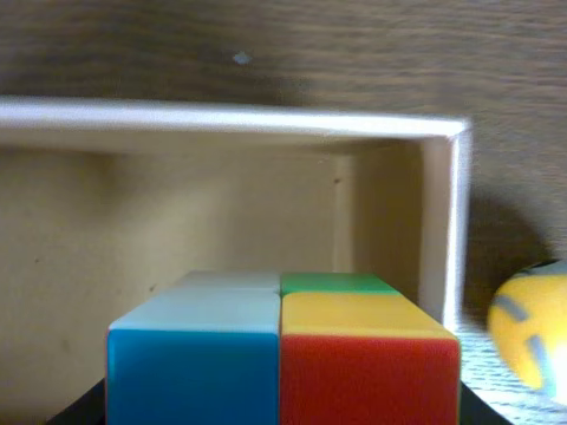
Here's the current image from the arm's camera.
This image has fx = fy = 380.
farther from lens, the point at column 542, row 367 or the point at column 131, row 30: the point at column 131, row 30
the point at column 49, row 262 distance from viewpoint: 17.4 cm
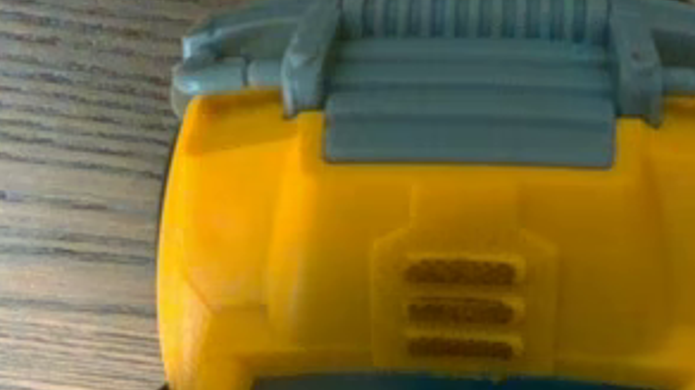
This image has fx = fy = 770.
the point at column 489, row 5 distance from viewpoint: 7.3 cm
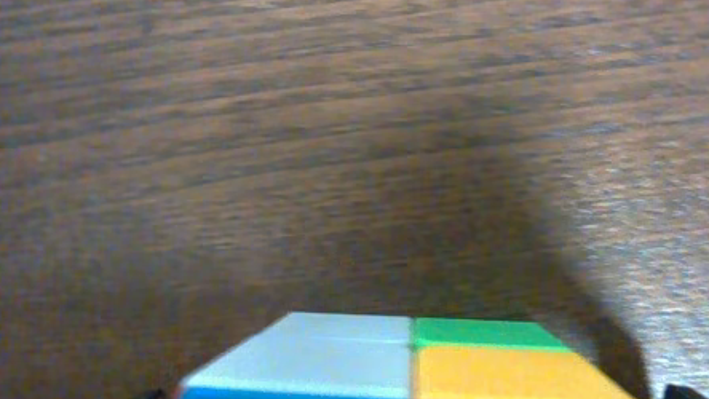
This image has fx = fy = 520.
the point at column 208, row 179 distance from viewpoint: 10.7 cm
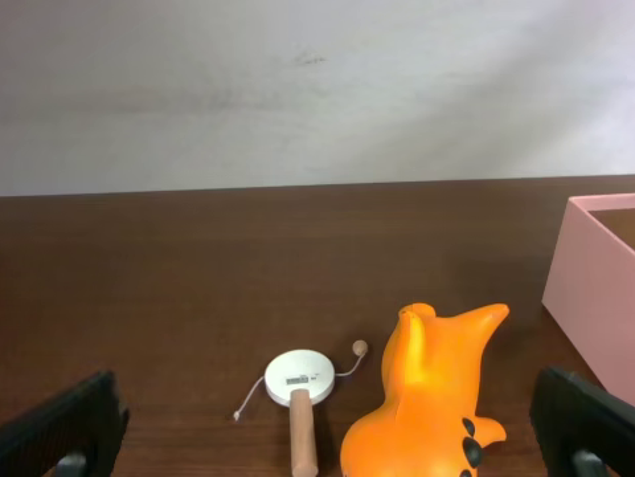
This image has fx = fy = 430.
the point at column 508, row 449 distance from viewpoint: 25.7 cm
